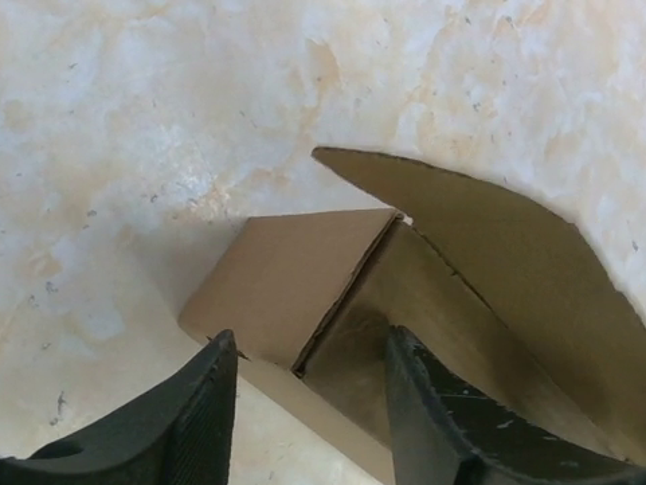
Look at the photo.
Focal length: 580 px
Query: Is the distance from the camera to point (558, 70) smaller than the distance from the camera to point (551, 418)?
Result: No.
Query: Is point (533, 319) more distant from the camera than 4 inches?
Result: Yes.
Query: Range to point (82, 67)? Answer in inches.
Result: 7.7 inches.
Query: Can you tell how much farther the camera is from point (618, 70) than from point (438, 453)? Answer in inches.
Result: 10.5 inches.
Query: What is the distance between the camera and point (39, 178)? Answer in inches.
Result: 7.5 inches.
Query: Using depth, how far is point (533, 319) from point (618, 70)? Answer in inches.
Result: 10.4 inches.
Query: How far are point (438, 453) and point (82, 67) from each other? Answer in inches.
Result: 6.9 inches.
